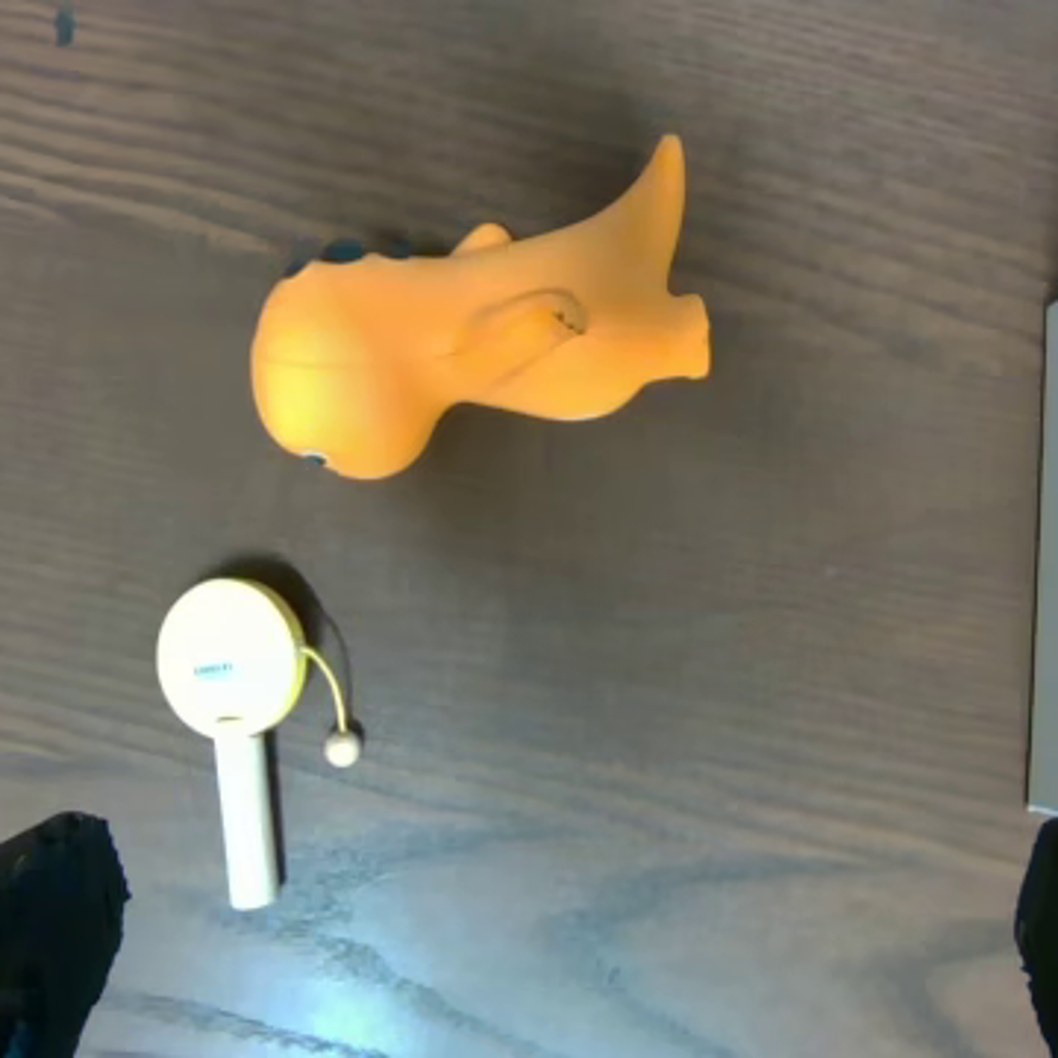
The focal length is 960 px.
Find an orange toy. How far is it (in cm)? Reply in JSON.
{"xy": [539, 324], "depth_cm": 26.1}
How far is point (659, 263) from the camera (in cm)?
29.3
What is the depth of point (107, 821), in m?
0.305
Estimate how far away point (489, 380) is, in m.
0.280
